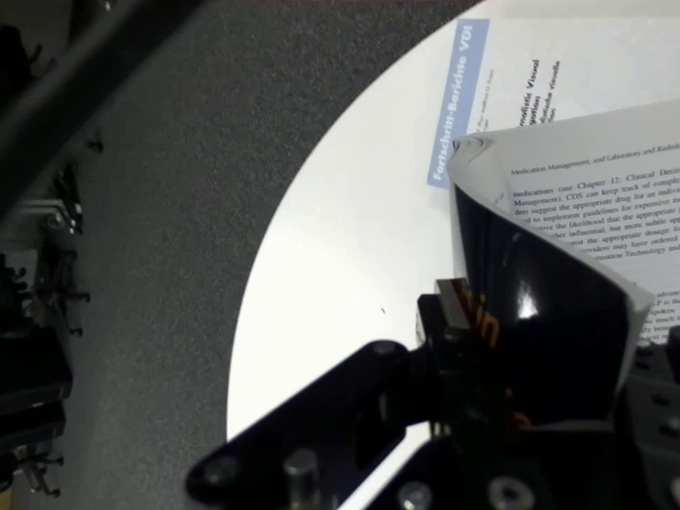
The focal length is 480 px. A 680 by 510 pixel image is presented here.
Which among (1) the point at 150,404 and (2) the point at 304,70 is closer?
(2) the point at 304,70

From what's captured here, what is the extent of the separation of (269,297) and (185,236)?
1.991 metres

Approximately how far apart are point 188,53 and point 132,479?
9.462 feet

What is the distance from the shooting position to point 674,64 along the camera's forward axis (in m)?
0.310

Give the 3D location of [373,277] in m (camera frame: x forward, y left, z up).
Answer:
(0.560, -0.040, -0.026)

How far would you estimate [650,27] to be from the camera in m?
0.319

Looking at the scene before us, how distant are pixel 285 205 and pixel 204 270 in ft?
6.255

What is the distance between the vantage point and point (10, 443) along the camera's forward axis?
423.7cm

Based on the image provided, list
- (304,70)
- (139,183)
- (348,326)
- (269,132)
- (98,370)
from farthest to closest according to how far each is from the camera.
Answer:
(98,370), (139,183), (269,132), (304,70), (348,326)

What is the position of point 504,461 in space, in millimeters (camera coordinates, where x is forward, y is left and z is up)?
(77, -27, -33)

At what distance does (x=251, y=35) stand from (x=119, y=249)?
73.51 inches

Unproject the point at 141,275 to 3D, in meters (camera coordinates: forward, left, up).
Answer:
(3.040, 1.200, -0.123)

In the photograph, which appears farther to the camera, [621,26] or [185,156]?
[185,156]

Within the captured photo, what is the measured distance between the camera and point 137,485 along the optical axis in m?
3.465

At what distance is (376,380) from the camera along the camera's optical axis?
110 millimetres

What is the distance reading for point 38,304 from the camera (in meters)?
4.304

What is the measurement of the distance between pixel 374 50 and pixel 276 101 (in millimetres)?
524

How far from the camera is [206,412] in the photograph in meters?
2.648

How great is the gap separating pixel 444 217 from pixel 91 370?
4.081 meters

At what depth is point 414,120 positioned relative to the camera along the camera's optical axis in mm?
499

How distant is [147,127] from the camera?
108.32 inches

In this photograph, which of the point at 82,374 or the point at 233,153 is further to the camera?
the point at 82,374

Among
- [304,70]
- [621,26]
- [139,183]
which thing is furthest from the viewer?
[139,183]
